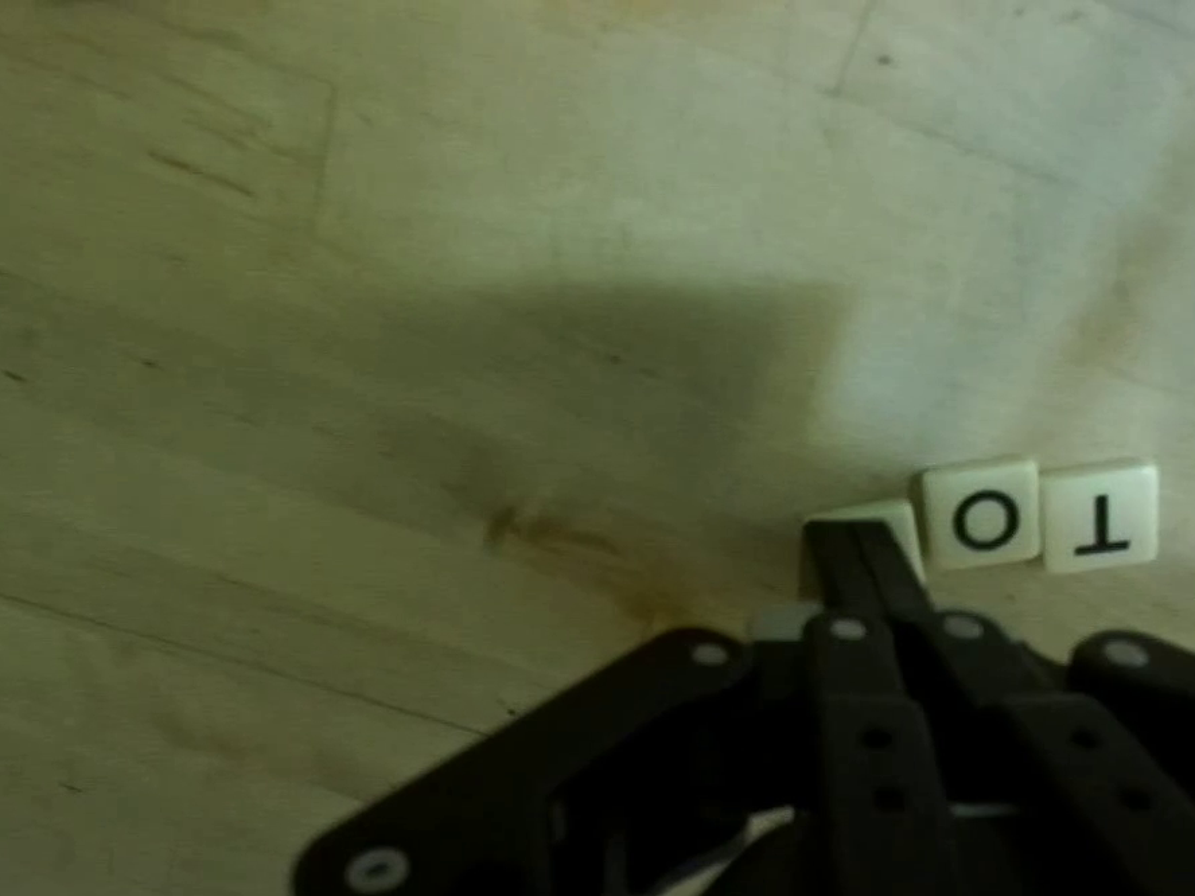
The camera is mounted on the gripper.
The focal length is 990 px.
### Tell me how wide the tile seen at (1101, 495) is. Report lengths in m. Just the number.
0.019

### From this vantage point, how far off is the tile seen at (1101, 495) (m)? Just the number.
0.167

